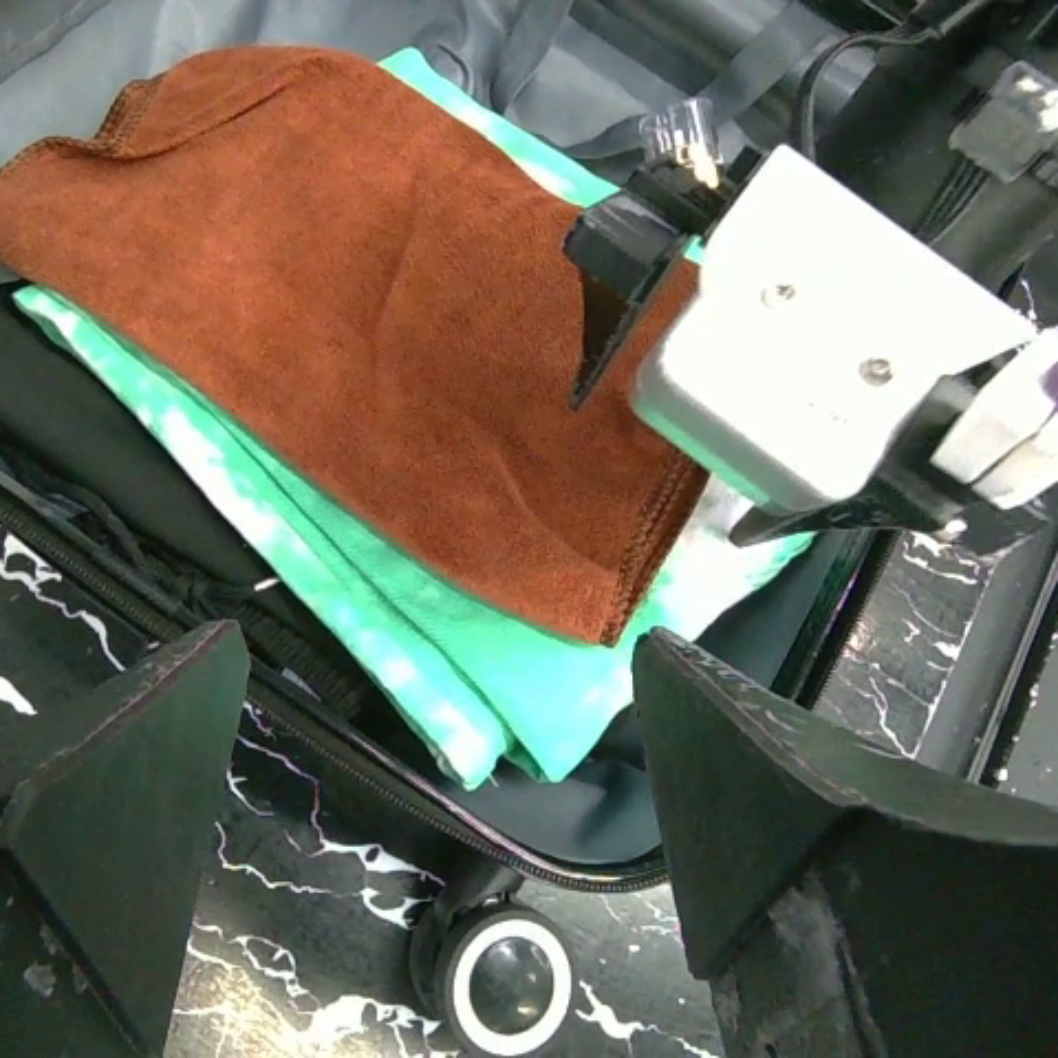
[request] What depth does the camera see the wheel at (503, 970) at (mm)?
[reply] Close to 314 mm.
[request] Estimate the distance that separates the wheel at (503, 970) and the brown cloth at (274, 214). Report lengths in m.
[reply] Looks like 0.300 m.
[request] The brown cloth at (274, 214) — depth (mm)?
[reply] Close to 335 mm.
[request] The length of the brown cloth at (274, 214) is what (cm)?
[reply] Roughly 28.4 cm.
